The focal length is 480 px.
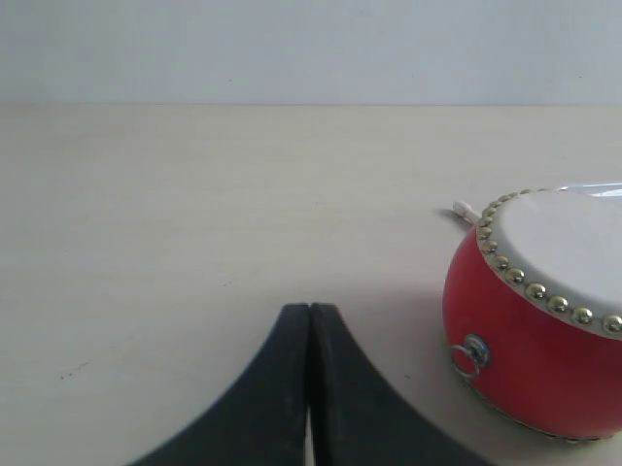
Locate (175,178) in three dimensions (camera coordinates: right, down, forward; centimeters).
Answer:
(-14.3, -3.6, 51.1)

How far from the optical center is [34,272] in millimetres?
387

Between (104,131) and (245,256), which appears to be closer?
(245,256)

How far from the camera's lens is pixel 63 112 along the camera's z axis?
0.632 metres

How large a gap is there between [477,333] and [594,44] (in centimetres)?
57.4

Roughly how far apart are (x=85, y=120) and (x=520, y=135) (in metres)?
0.559

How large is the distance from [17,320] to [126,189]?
0.176m

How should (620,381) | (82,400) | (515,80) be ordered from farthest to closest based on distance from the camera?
(515,80) > (82,400) > (620,381)

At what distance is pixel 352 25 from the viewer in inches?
24.52

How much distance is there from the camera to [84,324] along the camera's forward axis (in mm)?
346

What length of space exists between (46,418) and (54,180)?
11.12 inches

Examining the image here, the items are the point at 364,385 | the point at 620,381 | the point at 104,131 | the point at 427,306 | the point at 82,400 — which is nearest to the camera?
the point at 364,385

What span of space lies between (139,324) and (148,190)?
17.9cm

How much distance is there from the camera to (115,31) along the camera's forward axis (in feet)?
1.988

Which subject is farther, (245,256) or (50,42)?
(50,42)

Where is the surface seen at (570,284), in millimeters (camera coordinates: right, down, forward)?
(125, 35, 231)

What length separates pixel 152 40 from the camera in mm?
615

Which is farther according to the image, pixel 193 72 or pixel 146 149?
pixel 193 72

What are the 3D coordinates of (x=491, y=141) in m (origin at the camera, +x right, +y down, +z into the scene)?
(0.230, -0.089, 0.609)

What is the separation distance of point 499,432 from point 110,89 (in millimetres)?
604

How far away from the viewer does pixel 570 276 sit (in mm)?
236

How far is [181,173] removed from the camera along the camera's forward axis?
519mm

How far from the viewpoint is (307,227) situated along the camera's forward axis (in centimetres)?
44.9
